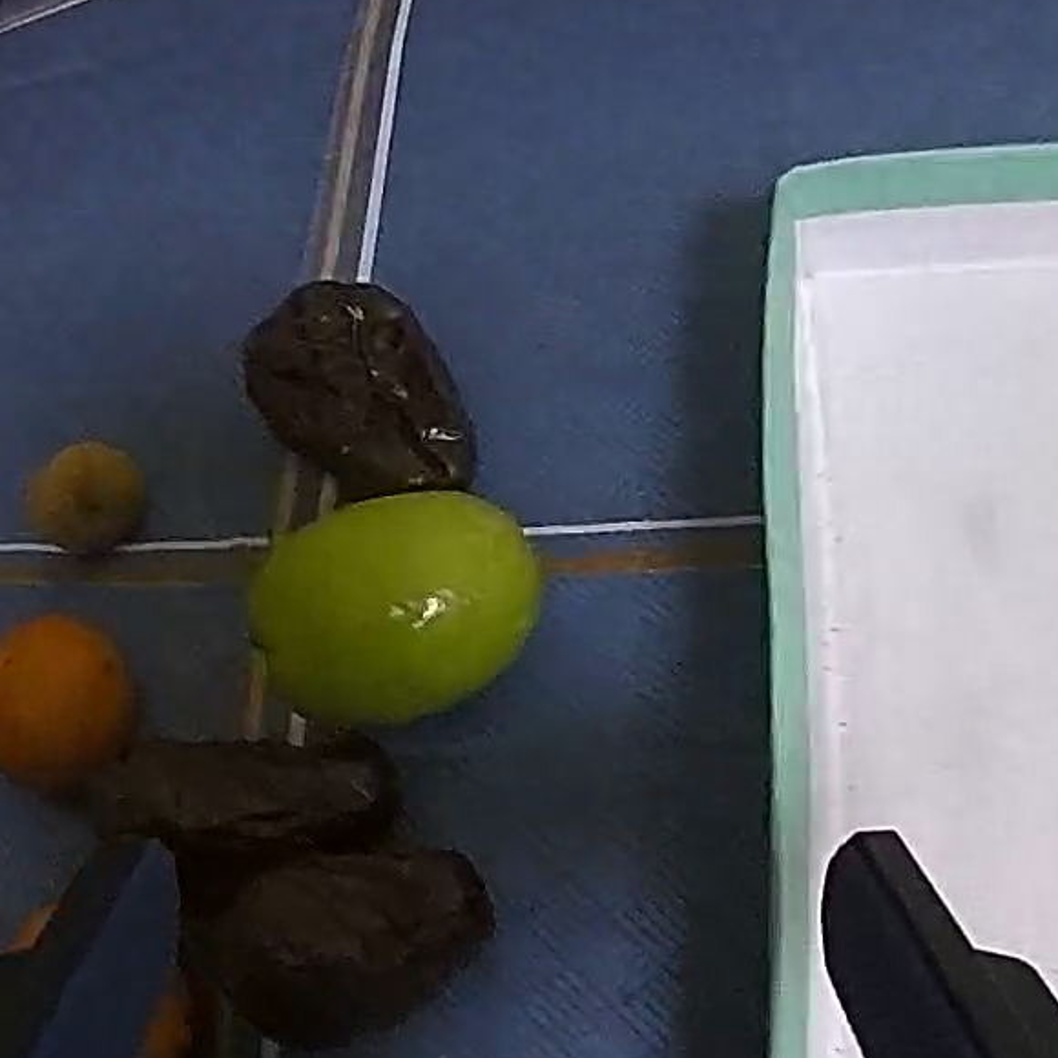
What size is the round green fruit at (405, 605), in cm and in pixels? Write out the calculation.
True size ≈ 5.0 cm
Endpoints: (256, 643), (538, 572)
Size in pixels = √((538 − 256)² + (643 − 572)²) = 291 px
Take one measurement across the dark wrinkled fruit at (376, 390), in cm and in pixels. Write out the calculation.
True size ≈ 3.5 cm
Endpoints: (289, 449), (436, 351)
Size in pixels = √((436 − 289)² + (449 − 351)²) = 177 px
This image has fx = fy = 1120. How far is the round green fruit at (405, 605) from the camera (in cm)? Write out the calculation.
Depth = focal length × true size ÷ size in pixels = 1120 × 5.0 ÷ 291 = 19.2 cm
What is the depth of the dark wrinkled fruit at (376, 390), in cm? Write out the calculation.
Depth = focal length × true size ÷ size in pixels = 1120 × 3.5 ÷ 177 = 22.1 cm
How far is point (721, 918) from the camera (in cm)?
17.6
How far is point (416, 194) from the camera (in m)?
0.263
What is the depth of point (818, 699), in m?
0.183
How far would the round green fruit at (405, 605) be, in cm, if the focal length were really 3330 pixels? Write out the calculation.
Depth = focal length × true size ÷ size in pixels = 3330 × 5.0 ÷ 291 = 57.2 cm
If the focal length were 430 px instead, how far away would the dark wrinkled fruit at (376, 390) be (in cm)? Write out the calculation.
Depth = focal length × true size ÷ size in pixels = 430 × 3.5 ÷ 177 = 8.5 cm
